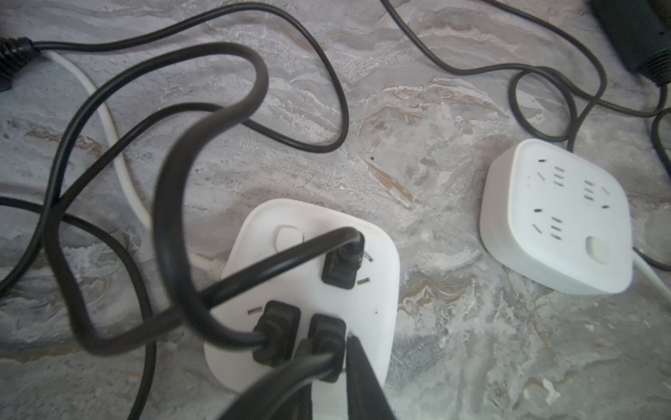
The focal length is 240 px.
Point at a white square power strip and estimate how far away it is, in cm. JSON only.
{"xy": [555, 223], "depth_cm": 15.9}
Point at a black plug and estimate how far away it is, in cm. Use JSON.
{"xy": [343, 261], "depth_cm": 12.1}
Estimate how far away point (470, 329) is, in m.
0.160
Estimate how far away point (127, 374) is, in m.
0.128
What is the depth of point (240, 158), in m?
0.174
